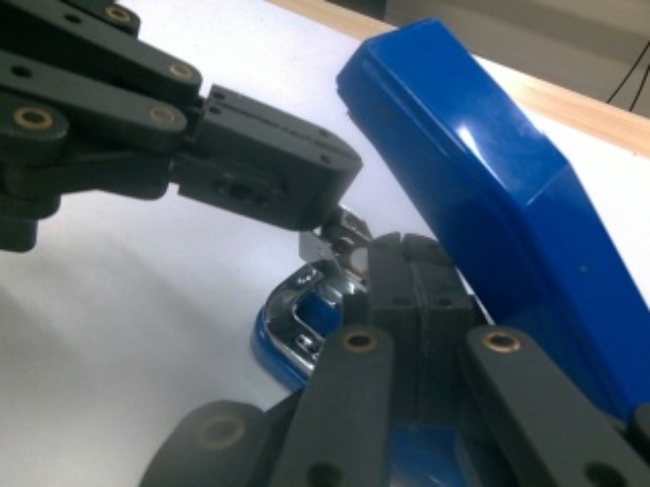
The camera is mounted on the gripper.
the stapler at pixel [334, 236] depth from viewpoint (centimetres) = 11.2
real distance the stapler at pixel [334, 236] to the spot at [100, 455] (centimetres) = 8.4
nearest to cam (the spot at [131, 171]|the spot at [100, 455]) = spot at [131, 171]
